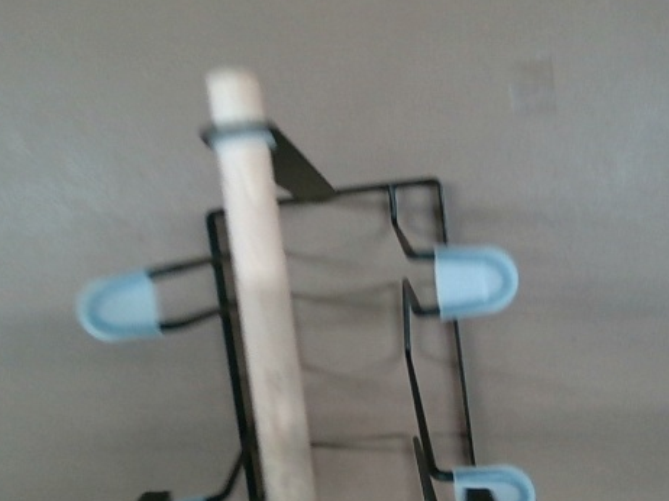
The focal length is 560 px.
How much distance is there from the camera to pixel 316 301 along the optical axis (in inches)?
12.42

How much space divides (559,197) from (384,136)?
100mm

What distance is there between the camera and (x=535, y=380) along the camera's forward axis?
0.302 metres

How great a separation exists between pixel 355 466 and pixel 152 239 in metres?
0.175

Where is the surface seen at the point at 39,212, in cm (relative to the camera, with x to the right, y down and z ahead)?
(-17.1, -2.2, 33.3)

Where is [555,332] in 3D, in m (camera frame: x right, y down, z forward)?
(0.121, 0.045, 0.300)

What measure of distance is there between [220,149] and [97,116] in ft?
0.746

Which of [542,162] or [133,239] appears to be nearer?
[542,162]

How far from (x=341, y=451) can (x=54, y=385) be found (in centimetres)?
17.5

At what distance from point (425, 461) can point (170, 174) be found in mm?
216

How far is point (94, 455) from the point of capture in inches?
13.04

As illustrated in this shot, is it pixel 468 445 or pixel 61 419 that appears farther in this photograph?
pixel 61 419

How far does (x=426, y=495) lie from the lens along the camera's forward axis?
0.303 meters

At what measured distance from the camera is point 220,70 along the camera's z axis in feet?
1.051

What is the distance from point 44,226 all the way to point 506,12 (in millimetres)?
285

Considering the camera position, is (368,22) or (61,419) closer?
(368,22)

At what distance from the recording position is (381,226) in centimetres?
31.1

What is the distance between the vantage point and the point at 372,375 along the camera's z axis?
31.2cm

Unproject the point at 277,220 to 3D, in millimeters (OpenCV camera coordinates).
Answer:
(-14, -7, 137)

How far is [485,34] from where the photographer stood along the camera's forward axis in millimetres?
304

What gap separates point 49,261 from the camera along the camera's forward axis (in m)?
0.333
